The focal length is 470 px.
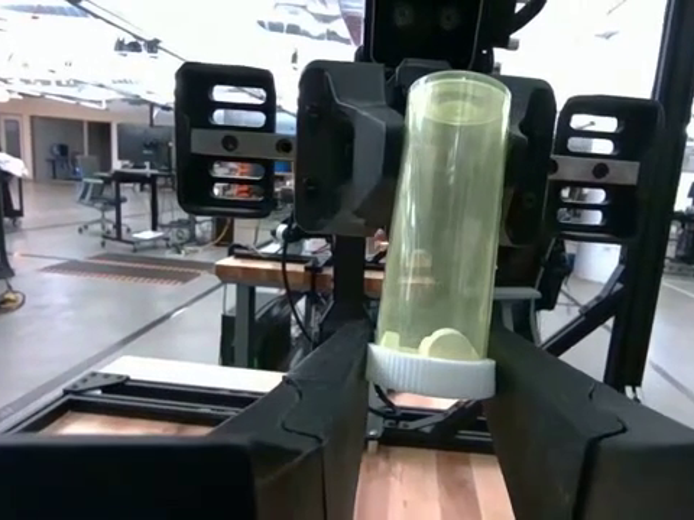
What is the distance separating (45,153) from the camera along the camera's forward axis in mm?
5299

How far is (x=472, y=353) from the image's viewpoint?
0.293 feet

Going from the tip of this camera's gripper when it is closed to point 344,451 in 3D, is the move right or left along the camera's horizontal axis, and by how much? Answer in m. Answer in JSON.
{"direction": "left", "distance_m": 0.020}

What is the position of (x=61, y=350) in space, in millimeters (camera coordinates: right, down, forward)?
(-1662, 530, 2875)

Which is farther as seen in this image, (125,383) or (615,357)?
(125,383)

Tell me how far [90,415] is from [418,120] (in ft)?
2.279

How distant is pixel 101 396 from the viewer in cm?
67.4

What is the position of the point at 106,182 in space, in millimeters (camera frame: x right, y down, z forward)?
(-2601, -841, 5324)

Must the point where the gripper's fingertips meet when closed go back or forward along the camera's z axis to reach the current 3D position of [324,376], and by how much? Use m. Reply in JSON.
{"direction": "back", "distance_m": 0.032}

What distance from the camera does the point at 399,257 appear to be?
97mm

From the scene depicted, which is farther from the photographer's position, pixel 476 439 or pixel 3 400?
pixel 3 400

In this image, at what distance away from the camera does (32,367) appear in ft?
8.717

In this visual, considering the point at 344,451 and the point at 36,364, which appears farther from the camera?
the point at 36,364

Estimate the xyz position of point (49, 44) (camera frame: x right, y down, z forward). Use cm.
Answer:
(-292.1, -213.8, 488.5)

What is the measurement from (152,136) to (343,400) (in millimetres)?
5718

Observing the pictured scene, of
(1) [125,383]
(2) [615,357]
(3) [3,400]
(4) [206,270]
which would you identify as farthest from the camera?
(4) [206,270]

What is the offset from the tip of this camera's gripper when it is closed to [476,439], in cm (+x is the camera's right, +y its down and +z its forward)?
(14.9, 21.5, 48.7)

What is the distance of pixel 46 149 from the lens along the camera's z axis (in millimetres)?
5294

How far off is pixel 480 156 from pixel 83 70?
19.522ft

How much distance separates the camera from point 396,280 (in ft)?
0.314

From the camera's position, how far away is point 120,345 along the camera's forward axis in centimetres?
298.0

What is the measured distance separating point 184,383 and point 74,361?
94.96 inches

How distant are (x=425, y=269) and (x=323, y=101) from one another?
0.266 ft

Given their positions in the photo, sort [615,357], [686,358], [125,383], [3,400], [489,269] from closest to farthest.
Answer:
[489,269], [615,357], [125,383], [3,400], [686,358]

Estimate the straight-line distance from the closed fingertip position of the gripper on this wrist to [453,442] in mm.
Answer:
551

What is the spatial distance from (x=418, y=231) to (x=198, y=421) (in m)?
0.628

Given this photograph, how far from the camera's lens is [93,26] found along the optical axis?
4.894m
